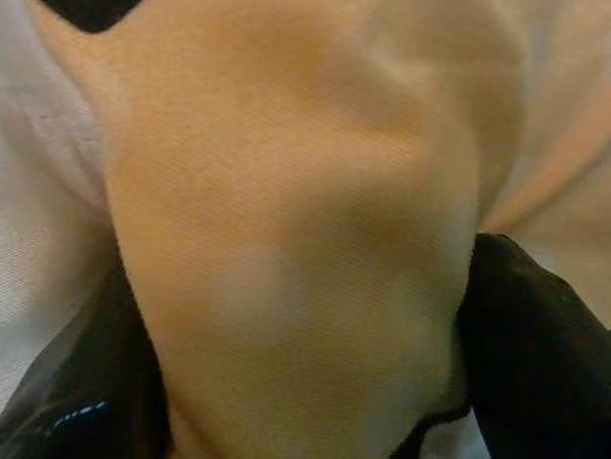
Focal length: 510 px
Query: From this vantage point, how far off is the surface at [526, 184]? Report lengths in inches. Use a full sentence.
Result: The range from the camera to the surface at [526, 184] is 3.3 in.
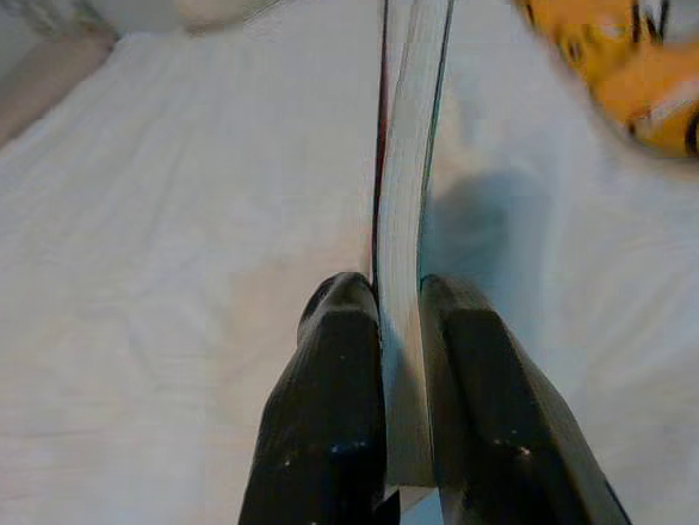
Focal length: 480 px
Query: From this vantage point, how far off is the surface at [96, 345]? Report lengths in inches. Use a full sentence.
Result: The range from the camera to the surface at [96, 345] is 13.1 in.
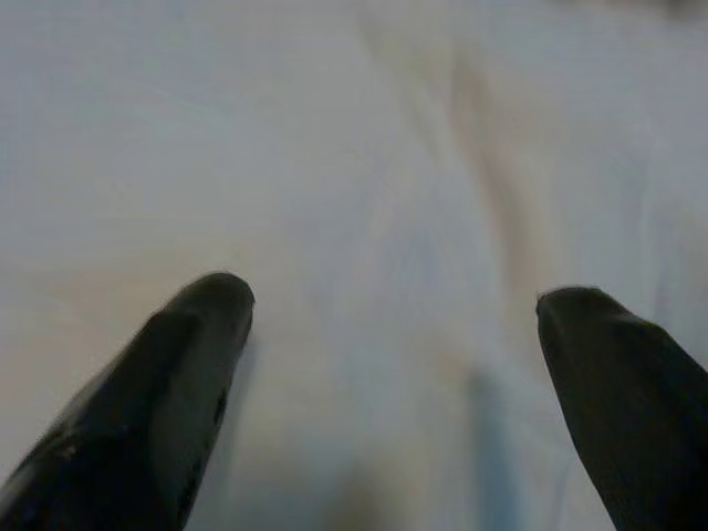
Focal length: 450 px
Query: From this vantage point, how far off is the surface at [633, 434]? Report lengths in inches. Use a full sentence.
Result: The range from the camera to the surface at [633, 434] is 2.7 in.
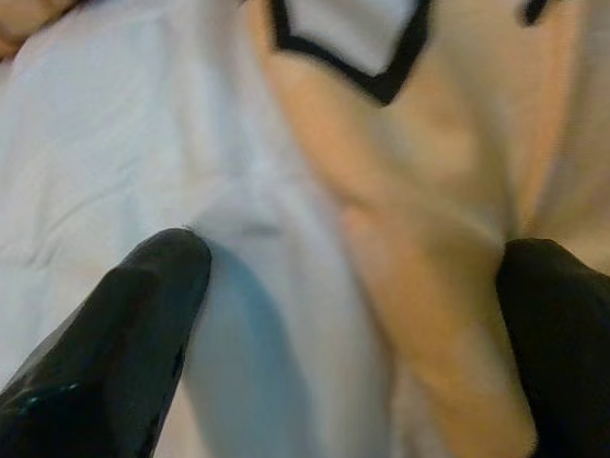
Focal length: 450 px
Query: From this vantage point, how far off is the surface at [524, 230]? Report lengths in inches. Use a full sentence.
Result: The range from the camera to the surface at [524, 230] is 3.6 in.
